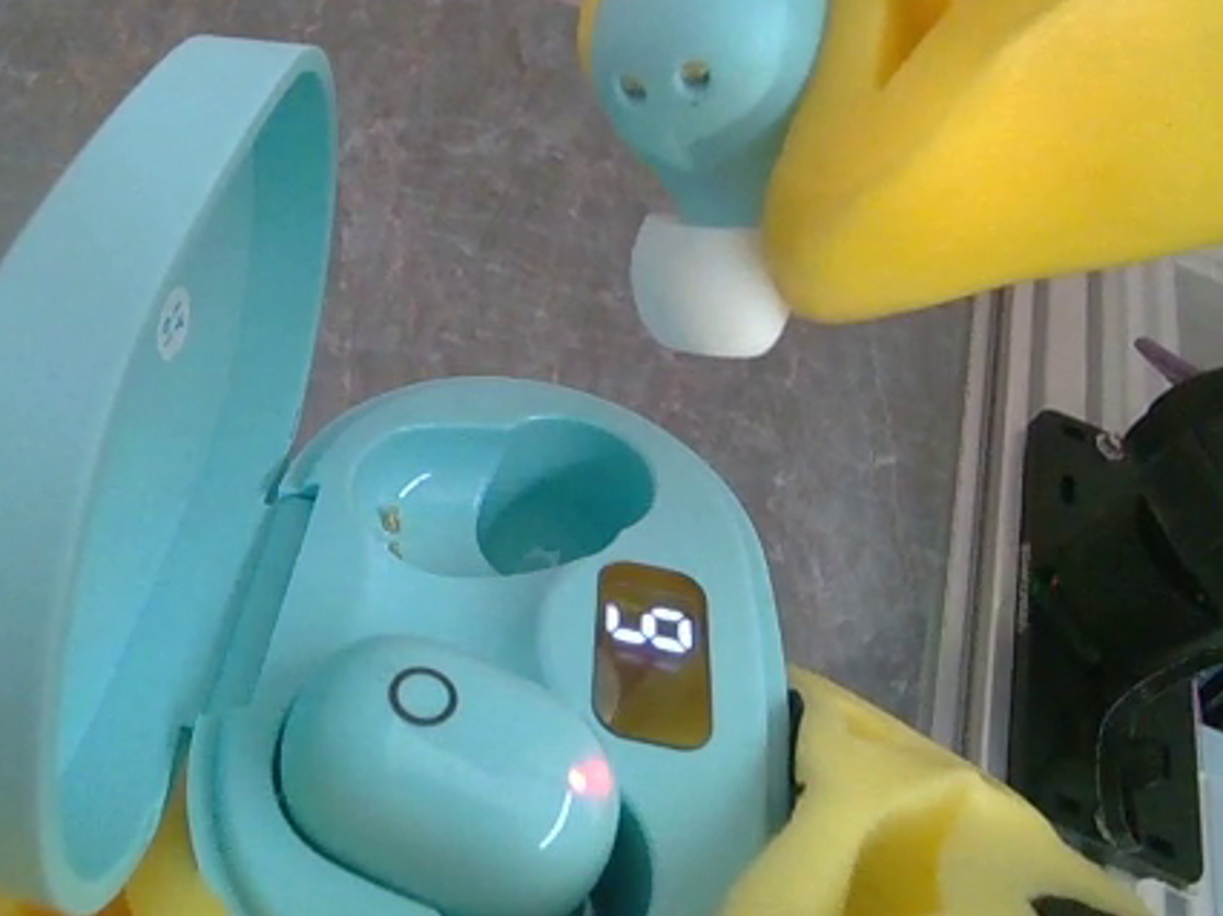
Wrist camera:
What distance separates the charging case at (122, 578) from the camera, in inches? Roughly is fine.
3 inches
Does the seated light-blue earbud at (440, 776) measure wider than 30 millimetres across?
No
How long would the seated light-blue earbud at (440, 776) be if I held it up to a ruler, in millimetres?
21 millimetres
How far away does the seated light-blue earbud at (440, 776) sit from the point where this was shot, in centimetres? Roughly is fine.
7 centimetres
